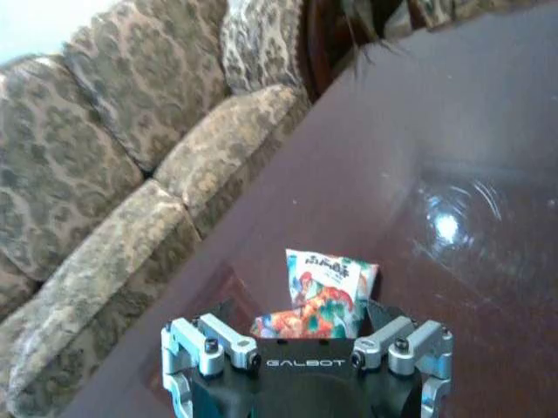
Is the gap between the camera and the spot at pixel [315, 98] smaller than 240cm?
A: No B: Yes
B

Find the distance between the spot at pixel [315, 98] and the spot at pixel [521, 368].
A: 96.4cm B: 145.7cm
A

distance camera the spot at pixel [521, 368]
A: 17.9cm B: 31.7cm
A

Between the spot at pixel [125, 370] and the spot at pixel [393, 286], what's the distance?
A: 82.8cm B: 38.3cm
B

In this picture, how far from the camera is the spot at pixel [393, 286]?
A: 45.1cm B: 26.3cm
B

